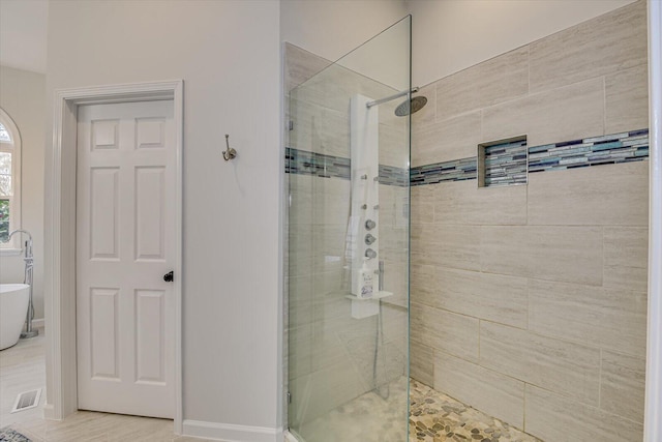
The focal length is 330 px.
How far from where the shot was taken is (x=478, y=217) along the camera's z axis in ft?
6.79

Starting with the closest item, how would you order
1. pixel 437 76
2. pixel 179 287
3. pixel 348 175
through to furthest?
pixel 348 175 < pixel 179 287 < pixel 437 76

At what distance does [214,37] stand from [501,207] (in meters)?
1.95

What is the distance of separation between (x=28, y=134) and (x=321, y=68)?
3740 mm

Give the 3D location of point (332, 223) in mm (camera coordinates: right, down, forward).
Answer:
(8, 11, 1763)

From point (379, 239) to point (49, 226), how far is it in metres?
2.07

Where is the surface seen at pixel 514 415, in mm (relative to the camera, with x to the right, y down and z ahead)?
(1024, 1085, 1862)

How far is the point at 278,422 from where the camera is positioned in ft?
6.21

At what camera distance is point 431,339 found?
2338 mm

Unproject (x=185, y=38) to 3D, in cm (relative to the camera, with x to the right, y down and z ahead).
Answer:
(-86, -107, 197)

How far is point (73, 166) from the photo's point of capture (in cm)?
217

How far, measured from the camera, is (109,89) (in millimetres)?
2035

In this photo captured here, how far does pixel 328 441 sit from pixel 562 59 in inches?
88.7

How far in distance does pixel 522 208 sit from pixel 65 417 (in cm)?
301

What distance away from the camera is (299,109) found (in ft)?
6.37

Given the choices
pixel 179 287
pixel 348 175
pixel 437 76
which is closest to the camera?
pixel 348 175

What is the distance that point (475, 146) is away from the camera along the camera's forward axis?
2086 mm

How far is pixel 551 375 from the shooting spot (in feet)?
5.58

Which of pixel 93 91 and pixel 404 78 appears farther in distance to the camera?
pixel 93 91

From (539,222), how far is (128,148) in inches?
98.1

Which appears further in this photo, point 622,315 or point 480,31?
point 480,31

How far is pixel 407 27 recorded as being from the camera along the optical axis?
130cm

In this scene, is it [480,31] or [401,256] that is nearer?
[401,256]
